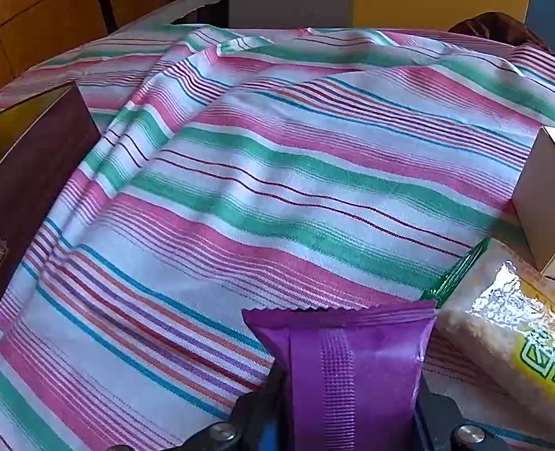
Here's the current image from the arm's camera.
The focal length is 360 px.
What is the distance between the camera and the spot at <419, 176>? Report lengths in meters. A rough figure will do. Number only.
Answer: 0.17
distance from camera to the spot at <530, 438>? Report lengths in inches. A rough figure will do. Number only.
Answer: 3
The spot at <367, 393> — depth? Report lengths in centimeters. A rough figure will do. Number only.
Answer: 8
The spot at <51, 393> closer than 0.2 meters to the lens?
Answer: Yes.
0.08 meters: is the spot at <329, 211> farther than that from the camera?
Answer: Yes.
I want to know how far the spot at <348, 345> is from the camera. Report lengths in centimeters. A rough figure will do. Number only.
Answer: 8
